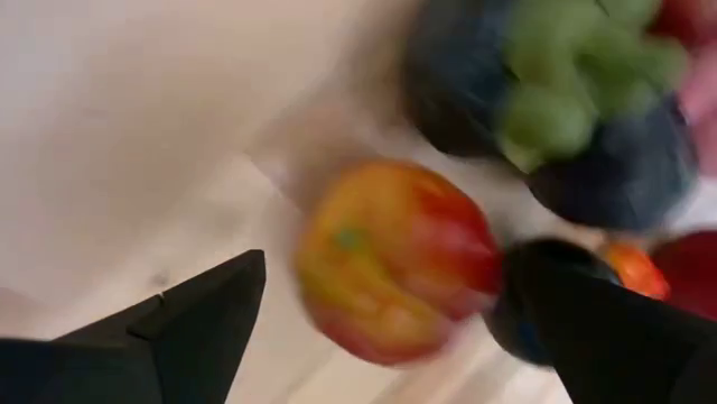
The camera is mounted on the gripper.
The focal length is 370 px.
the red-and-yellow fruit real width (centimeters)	5.9
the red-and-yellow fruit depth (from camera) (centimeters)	10.0
